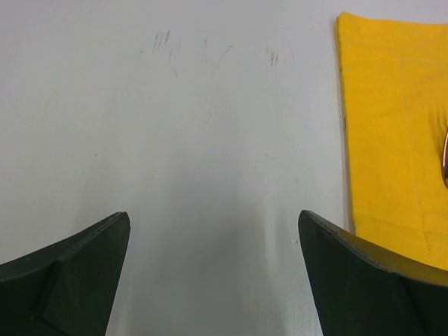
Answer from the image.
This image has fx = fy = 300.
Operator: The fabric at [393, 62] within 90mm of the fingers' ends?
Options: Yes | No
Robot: No
